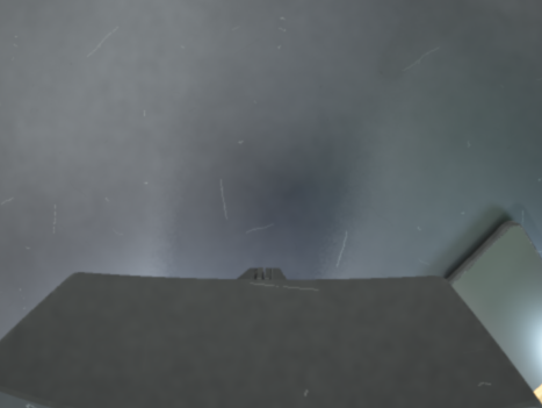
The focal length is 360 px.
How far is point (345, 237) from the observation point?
21.1cm

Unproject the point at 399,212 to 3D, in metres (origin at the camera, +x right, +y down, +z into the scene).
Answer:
(0.077, 0.005, 0.205)

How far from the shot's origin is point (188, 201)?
0.701 feet

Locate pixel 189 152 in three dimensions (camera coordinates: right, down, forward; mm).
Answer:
(-49, -30, 208)

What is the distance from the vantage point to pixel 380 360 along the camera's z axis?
0.174 feet

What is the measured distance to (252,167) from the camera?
20.7 cm

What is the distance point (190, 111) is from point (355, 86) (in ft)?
0.32

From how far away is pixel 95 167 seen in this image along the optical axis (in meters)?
0.21

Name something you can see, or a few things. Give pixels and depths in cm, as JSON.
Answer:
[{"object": "phone", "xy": [519, 303], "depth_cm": 20.1}]

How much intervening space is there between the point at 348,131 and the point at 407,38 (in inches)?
2.69

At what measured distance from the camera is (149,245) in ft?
0.73

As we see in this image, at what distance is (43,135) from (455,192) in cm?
27.7

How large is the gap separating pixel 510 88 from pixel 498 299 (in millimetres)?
140

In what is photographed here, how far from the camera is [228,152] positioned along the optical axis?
8.12 inches

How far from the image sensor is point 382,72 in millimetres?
190
